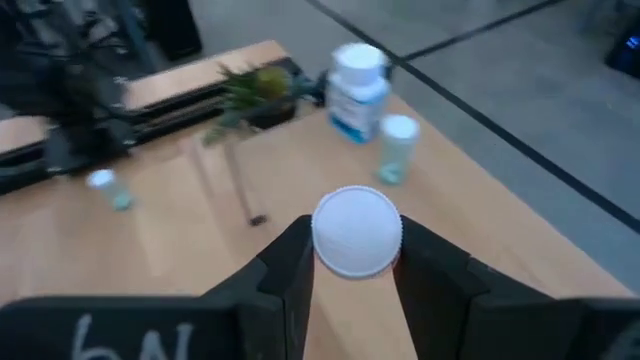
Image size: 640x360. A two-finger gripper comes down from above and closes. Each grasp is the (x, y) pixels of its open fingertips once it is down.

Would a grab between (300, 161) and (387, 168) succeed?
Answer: No

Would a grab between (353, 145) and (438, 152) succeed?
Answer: Yes

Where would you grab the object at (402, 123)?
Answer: [[367, 147], [425, 158]]

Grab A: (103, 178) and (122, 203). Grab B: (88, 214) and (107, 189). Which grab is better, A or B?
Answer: A

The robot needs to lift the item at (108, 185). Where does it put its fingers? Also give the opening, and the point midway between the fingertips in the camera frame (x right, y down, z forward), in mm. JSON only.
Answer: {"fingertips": [[101, 203], [120, 179]], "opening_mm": 41, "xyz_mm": [-283, 19, 436]}

